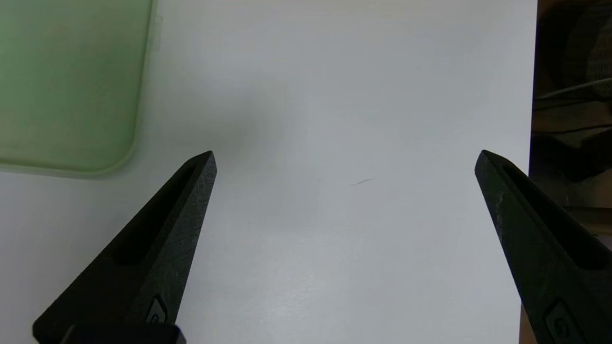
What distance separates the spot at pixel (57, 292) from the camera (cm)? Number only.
26.3
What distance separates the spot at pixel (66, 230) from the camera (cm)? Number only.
26.7
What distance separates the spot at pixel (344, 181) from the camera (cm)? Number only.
32.5
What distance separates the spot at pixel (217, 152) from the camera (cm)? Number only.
29.9
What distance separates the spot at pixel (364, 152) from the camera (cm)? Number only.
33.2
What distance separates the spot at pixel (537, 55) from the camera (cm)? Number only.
129.2
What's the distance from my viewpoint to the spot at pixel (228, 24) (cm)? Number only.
31.0
